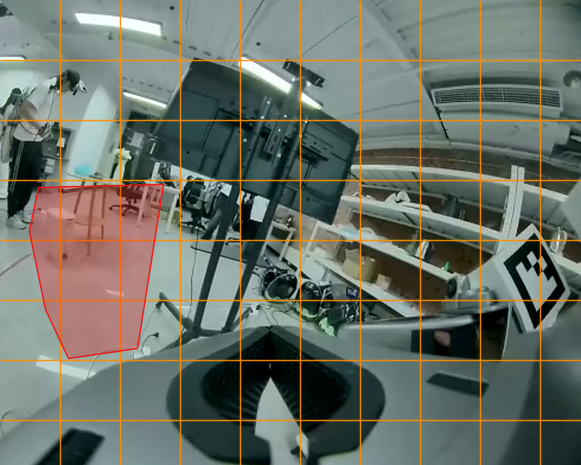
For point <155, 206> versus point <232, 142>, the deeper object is point <155, 206>.
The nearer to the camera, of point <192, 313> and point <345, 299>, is point <192, 313>.
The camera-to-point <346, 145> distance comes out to 0.95 metres.
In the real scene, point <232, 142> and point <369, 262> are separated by 1.36 metres, point to point.
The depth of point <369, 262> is 1.49 metres.
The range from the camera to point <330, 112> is 2.40 metres.
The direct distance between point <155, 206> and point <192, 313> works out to 2.44 metres.
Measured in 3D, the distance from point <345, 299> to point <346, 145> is 1.15 metres.
